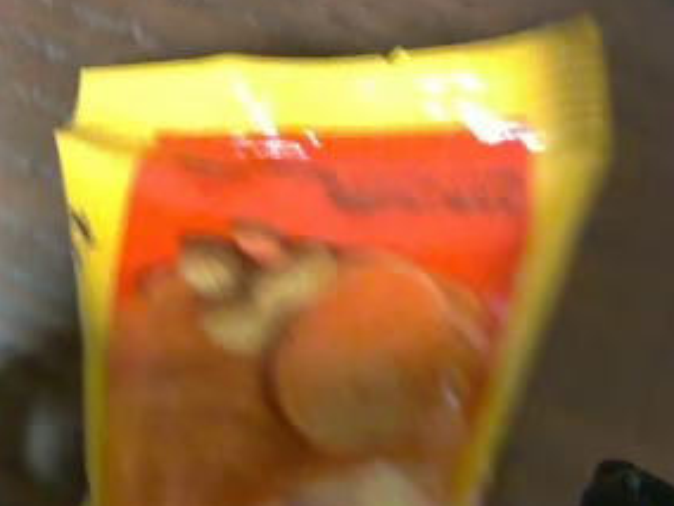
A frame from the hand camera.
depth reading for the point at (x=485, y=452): 9.4 centimetres
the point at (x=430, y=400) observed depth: 8.6 centimetres
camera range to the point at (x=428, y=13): 11.8 centimetres
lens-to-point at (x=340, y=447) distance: 8.4 centimetres
